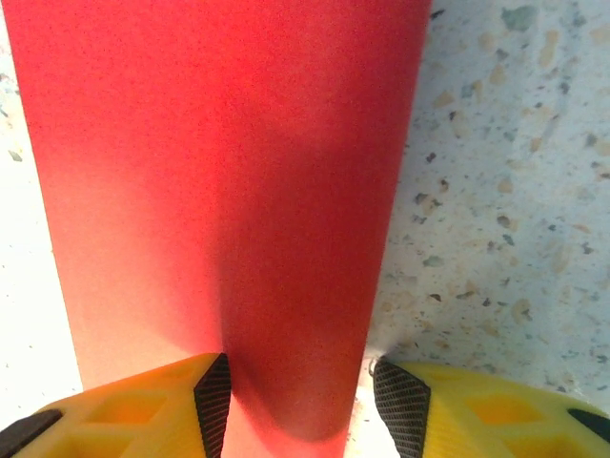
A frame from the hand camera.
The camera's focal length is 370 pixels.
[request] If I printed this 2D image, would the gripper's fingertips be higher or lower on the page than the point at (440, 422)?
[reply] higher
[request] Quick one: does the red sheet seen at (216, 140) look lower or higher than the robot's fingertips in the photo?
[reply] higher
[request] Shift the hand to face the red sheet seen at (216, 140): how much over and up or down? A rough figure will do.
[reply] left by 0.02 m and up by 0.06 m
